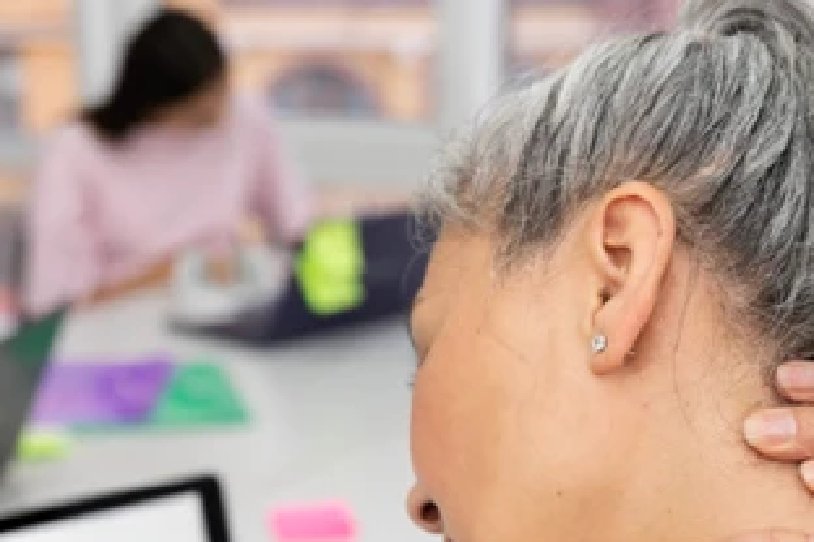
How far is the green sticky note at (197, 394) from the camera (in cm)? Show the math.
Opposite edges: (146, 422), (248, 419)
True size ≈ 15.7 cm
Size in the image = sqrt((248 - 146)^2 + (422 - 419)^2) = 102 px
Focal length ≈ 1610 px
Depth = focal length * true size / size in the image = 1610 * 15.7 / 102 = 247.8 cm
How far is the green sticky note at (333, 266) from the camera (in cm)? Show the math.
Opposite edges: (329, 218), (329, 315)
True size ≈ 17.4 cm
Size in the image = 315 - 218 = 97 px
Depth = focal length * true size / size in the image = 1610 * 17.4 / 97 = 288.8 cm
